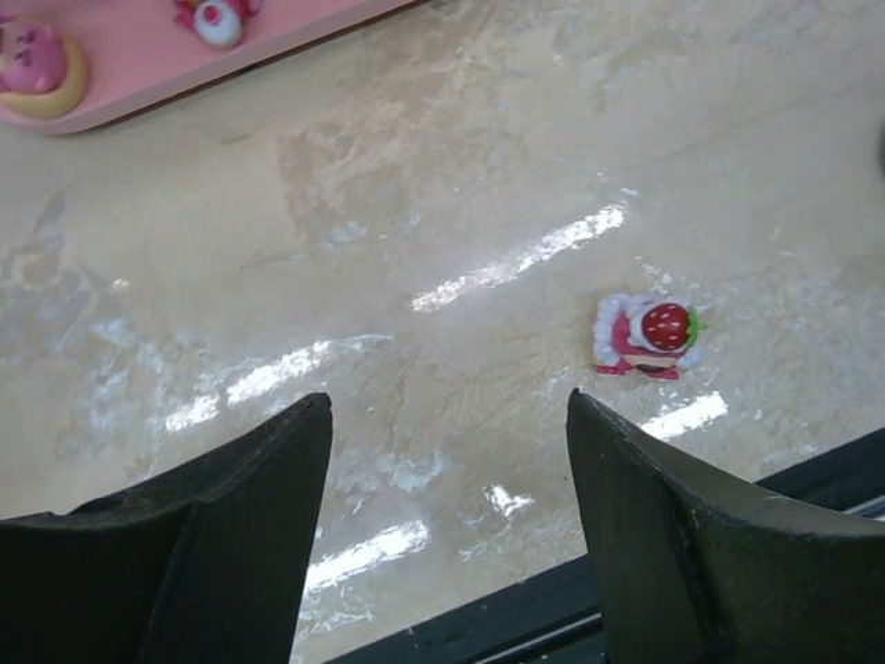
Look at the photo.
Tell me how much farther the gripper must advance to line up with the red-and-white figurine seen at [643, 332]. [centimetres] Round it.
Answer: 7 cm forward.
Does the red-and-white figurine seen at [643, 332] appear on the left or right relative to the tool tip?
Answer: It's right for the red-and-white figurine seen at [643, 332].
